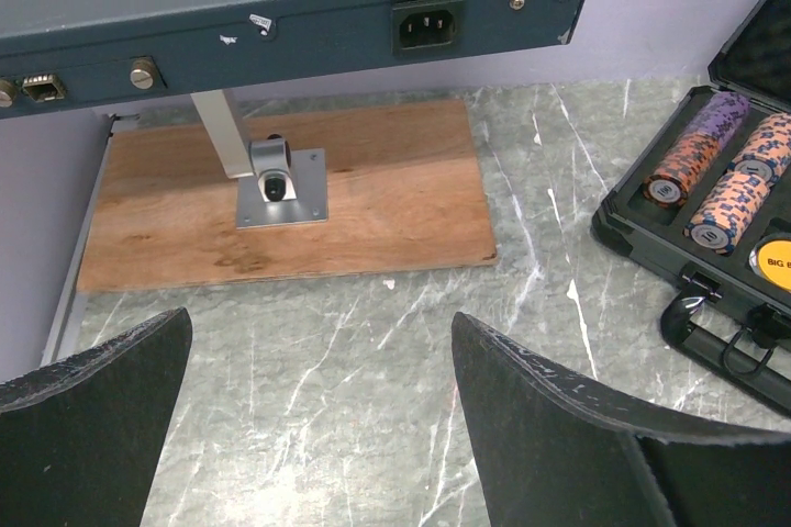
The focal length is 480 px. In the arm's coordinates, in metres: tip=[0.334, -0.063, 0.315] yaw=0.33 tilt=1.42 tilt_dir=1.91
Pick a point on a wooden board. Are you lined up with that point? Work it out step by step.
Wooden board: at (409, 224)
Going straight down, the gripper lands at: (355, 461)
Offset right in the picture ≈ 0.059 m
Offset up in the picture ≈ 0.230 m
Picture right, in the arm's axes = (cos(yaw), sin(yaw)) = (cos(0.33), sin(0.33)) = (0.946, 0.324)
Picture up, in the arm's axes = (-sin(yaw), cos(yaw)) = (-0.324, 0.946)
Move = offset right × picture right + offset up × picture up = 0.059 × (0.946, 0.324) + 0.230 × (-0.324, 0.946) = (-0.019, 0.237) m
Target = tip + move = (0.334, -0.063) + (-0.019, 0.237) = (0.315, 0.174) m
Length of the move = √((-0.019)² + 0.237²) = 0.238 m
Lined up (within 0.02 m)? 0.238 ≥ 0.02, so no
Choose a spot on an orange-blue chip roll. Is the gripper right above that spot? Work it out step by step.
Orange-blue chip roll: at (722, 219)
Going straight down, the gripper lands at: (355, 461)
Offset right in the picture ≈ 0.322 m
Offset up in the picture ≈ 0.184 m
Picture right, in the arm's axes = (cos(yaw), sin(yaw)) = (cos(0.33), sin(0.33)) = (0.946, 0.324)
Picture up, in the arm's axes = (-sin(yaw), cos(yaw)) = (-0.324, 0.946)
Move = offset right × picture right + offset up × picture up = 0.322 × (0.946, 0.324) + 0.184 × (-0.324, 0.946) = (0.245, 0.278) m
Target = tip + move = (0.334, -0.063) + (0.245, 0.278) = (0.579, 0.215) m
Length of the move = √(0.245² + 0.278²) = 0.371 m
Lined up (within 0.02 m)? 0.371 ≥ 0.02, so no
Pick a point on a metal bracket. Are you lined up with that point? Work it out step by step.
Metal bracket: at (279, 175)
Going straight down, the gripper lands at: (355, 461)
Offset right in the picture ≈ -0.072 m
Offset up in the picture ≈ 0.261 m
Picture right, in the arm's axes = (cos(yaw), sin(yaw)) = (cos(0.33), sin(0.33)) = (0.946, 0.324)
Picture up, in the arm's axes = (-sin(yaw), cos(yaw)) = (-0.324, 0.946)
Move = offset right × picture right + offset up × picture up = -0.072 × (0.946, 0.324) + 0.261 × (-0.324, 0.946) = (-0.153, 0.224) m
Target = tip + move = (0.334, -0.063) + (-0.153, 0.224) = (0.181, 0.161) m
Length of the move = √((-0.153)² + 0.224²) = 0.271 m
Lined up (within 0.02 m)? 0.271 ≥ 0.02, so no
